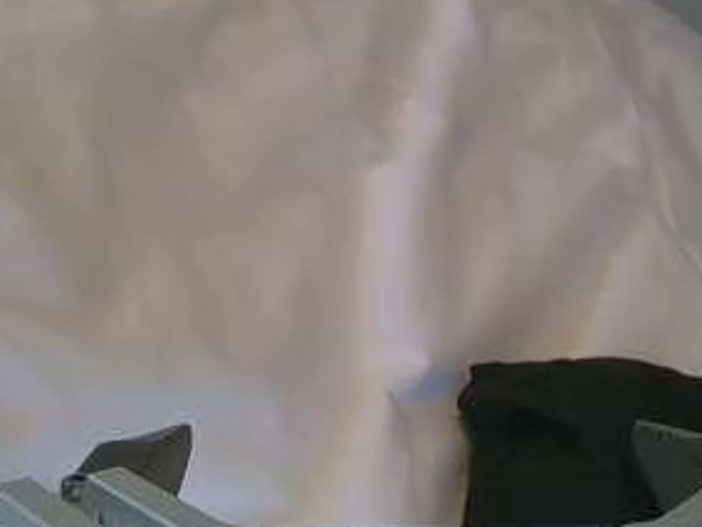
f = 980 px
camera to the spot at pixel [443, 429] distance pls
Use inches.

Its depth is about 13.8 in.

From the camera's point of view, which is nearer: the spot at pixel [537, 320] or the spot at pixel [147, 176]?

the spot at pixel [147, 176]

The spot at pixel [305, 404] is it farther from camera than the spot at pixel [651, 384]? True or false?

false

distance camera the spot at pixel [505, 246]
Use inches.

Approximately 19.2 in.

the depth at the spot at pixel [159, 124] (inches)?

Roughly 16.1 in from the viewpoint.

